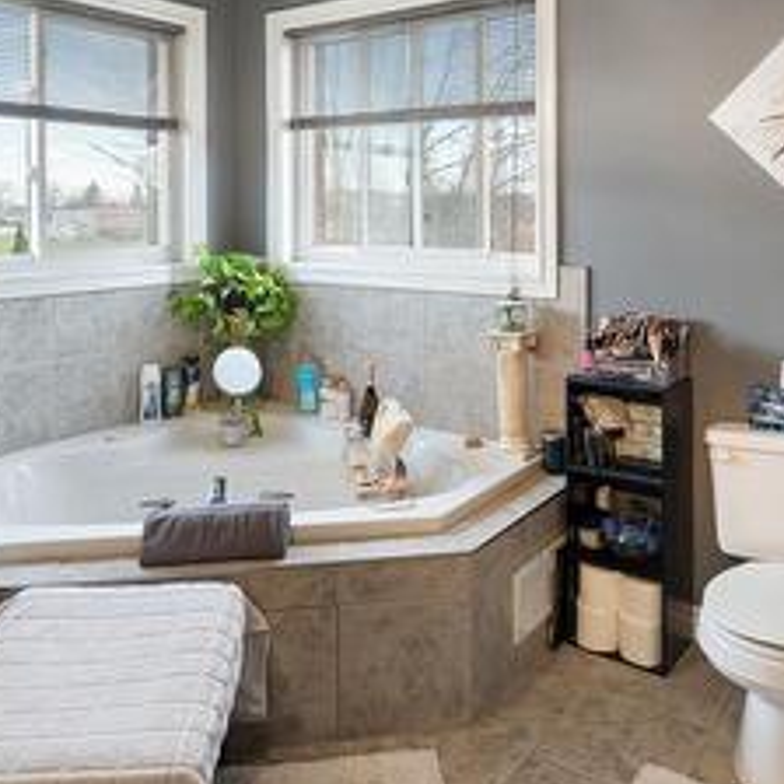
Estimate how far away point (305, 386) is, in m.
3.600
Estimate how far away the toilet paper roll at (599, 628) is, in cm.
269.3
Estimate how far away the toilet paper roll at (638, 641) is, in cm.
260.5
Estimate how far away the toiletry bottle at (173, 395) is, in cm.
355.6
